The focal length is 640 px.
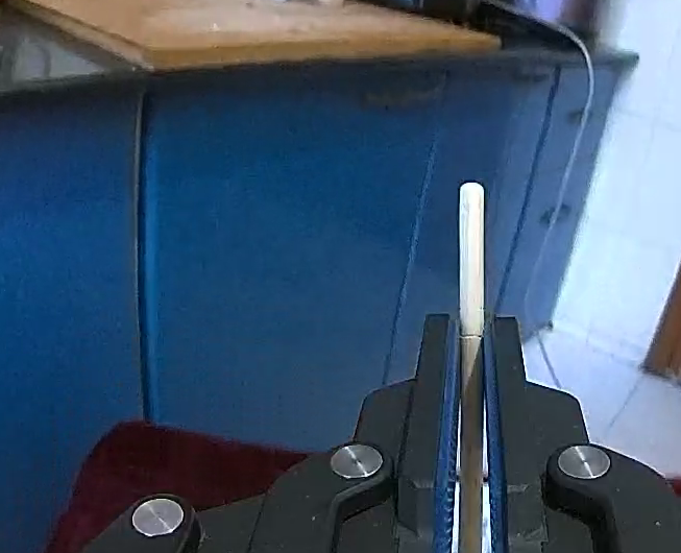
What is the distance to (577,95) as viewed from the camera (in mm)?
1211

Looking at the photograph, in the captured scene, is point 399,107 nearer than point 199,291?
No

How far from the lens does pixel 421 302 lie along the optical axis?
1.072m

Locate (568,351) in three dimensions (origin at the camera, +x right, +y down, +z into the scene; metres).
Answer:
(0.593, 0.209, 1.628)

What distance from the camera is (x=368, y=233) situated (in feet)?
2.849

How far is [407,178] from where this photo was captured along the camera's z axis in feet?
2.904

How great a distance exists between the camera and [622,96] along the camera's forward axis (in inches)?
55.23

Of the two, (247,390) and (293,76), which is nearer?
(293,76)

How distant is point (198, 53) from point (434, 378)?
1.559ft

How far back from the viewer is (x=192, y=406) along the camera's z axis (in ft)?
2.447

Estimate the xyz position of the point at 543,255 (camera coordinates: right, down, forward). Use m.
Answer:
(0.468, -0.044, 1.444)

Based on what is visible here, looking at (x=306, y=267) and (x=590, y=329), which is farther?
(x=590, y=329)

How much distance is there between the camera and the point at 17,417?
555mm

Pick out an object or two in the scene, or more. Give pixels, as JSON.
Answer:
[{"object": "pale chopstick", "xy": [472, 249]}]

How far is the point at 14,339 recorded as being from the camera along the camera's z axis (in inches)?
20.64

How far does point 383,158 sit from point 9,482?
0.595 meters

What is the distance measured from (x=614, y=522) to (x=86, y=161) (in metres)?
0.521

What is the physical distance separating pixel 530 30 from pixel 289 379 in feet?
2.775
